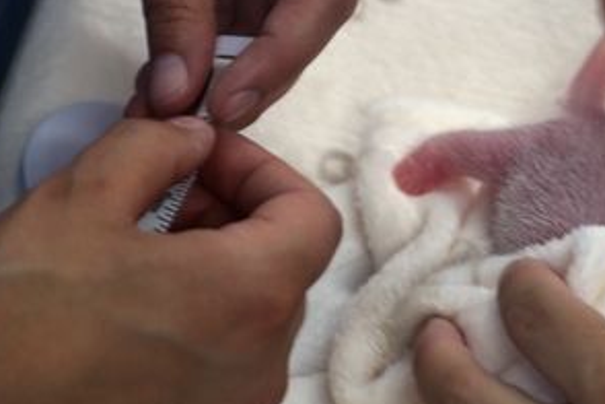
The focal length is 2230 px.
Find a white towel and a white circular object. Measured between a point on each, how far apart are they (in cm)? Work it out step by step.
White towel: pixel (470, 283), depth ≈ 77.1 cm
White circular object: pixel (64, 139), depth ≈ 83.9 cm
Difference across the image ≈ 16.1 cm
Depth difference = 83.9 - 77.1 = 6.8 cm
Distance = √(difference across the image² + depth difference²) = √(16.1² + 6.8²) = 17.5 cm
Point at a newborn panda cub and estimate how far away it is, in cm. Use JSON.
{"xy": [562, 170], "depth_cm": 79.1}
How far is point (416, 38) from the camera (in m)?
0.906
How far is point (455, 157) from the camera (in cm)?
80.9
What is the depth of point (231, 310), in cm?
68.9
